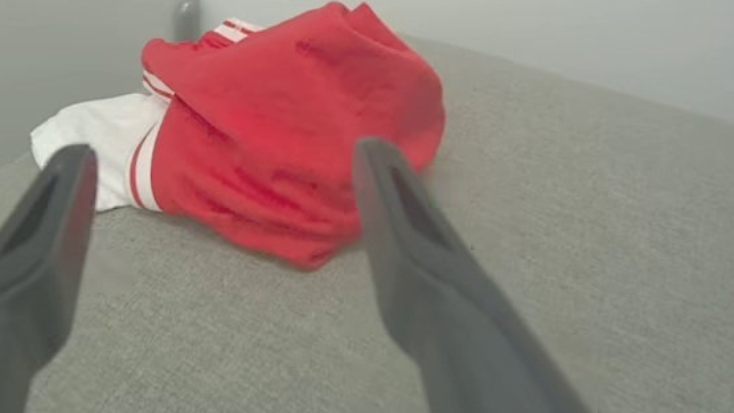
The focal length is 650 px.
Is it point (610, 31) or point (216, 158) that's farther from the camera? Answer: point (610, 31)
At what distance from the camera does point (270, 126) appear (cm)? Digits only. Answer: 29.6
What depth does the camera see point (20, 53) at (cm)? Digits only. Answer: 63.5
I need to know: is point (126, 221) over 10 centimeters from the camera? Answer: Yes.
How far is point (364, 88) located from point (20, 53) (cm)? Digits only. Answer: 50.8
How much distance lies between point (270, 126) and point (216, 158), point to point (cm)? Digits only. Answer: 3.3
Tell me the distance from the viewpoint to point (150, 221). Give it in cm. Digits only. Answer: 32.5
